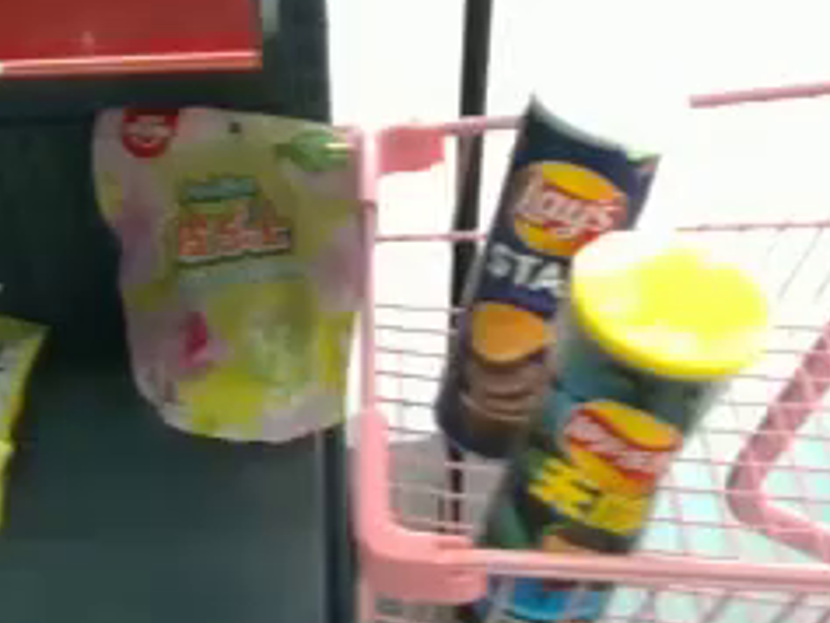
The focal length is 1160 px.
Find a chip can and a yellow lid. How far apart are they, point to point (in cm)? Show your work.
Chip can: pixel (579, 180), depth ≈ 49.1 cm
Yellow lid: pixel (674, 309), depth ≈ 39.0 cm
Offset in the image plane ≈ 7.0 cm
Depth offset = 49.1 − 39.0 = 10.1 cm
Total distance = √(offset in the image plane² + depth offset²) = √(7.0² + 10.1²) = 12.3 cm
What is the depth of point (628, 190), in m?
0.492
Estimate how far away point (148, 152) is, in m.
0.693
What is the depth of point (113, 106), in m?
0.718
